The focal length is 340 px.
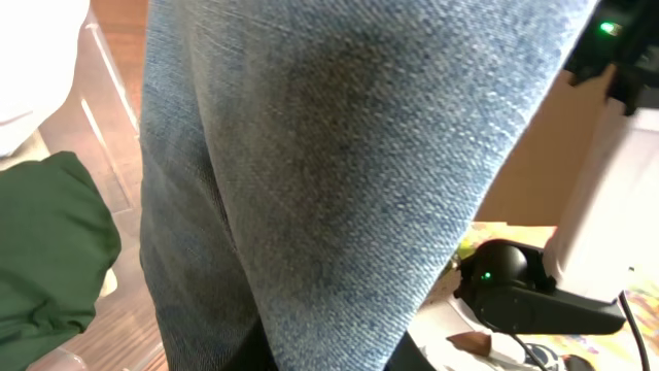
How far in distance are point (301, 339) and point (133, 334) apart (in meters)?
0.38

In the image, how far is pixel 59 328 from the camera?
9.34 inches

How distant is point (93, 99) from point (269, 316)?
0.27 m

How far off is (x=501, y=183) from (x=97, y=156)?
839 mm

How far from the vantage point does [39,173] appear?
22.1 cm

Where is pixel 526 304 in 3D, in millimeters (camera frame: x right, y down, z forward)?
(198, 119, 335)

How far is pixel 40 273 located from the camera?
0.729 feet

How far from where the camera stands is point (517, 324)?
0.35 meters

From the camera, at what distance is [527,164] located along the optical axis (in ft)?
2.63

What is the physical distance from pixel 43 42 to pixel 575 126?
904mm

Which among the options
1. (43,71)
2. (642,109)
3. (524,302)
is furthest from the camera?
(524,302)

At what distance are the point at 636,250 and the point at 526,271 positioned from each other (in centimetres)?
9.3

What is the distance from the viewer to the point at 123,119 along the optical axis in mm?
248

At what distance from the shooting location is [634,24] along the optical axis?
0.789 feet

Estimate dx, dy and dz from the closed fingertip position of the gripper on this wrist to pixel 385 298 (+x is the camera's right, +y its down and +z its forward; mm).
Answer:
(10, -15, -38)

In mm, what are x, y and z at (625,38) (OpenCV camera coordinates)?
(219, -110, 246)

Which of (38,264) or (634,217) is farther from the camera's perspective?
(634,217)

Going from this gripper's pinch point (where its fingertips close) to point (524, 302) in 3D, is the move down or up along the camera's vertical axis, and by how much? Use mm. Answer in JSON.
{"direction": "down", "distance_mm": 84}

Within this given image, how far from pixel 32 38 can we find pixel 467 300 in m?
0.43

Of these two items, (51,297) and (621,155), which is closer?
(51,297)

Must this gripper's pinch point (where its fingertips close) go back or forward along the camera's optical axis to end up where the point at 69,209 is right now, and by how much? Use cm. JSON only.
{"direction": "forward", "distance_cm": 14.0}

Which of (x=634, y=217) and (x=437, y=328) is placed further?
(x=437, y=328)

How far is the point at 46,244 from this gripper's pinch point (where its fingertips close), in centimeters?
23.1

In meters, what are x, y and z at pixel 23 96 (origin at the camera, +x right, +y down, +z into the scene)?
(-0.184, -0.054, 0.198)

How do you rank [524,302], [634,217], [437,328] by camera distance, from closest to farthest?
1. [634,217]
2. [524,302]
3. [437,328]

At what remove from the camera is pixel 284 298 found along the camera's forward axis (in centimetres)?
6.4

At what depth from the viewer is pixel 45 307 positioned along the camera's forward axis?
228mm
